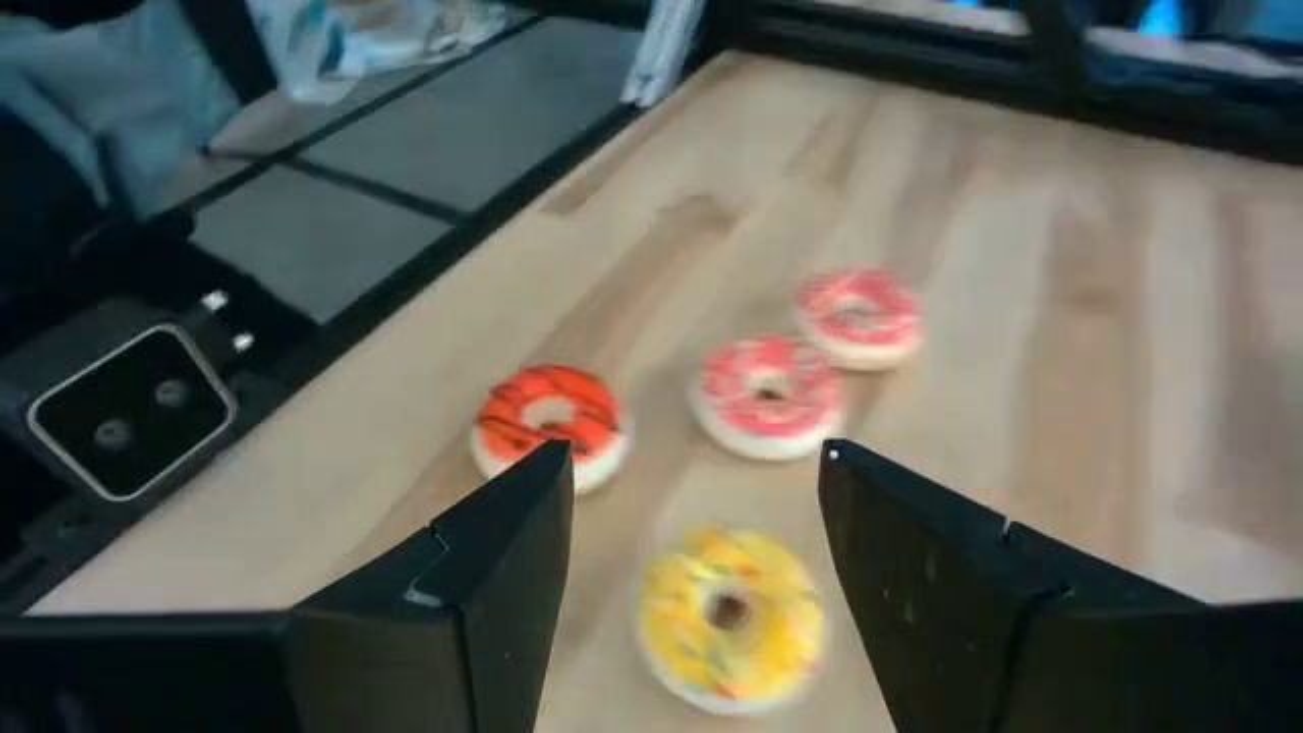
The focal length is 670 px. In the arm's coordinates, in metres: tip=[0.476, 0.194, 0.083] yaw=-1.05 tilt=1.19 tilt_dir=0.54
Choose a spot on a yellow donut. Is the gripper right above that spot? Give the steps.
Yellow donut: pixel (735, 609)
Going straight down, the gripper lands at: (703, 665)
Gap right in the image ≈ 0.009 m
Gap up in the image ≈ 0.016 m
Image right, in the arm's axes = (cos(yaw), sin(yaw)) = (cos(-1.05), sin(-1.05)) = (0.498, -0.867)
Image up, in the arm's axes = (-sin(yaw), cos(yaw)) = (0.867, 0.498)
Move = gap right × image right + gap up × image up = 0.009 × (0.498, -0.867) + 0.016 × (0.867, 0.498) = (0.018, 0.000) m
New position = tip + move = (0.476, 0.194) + (0.018, 0.000) = (0.494, 0.194) m
Length of the move = √(0.018² + 0.000²) = 0.018 m
Lined up (within 0.02 m)? 0.018 < 0.02, so yes
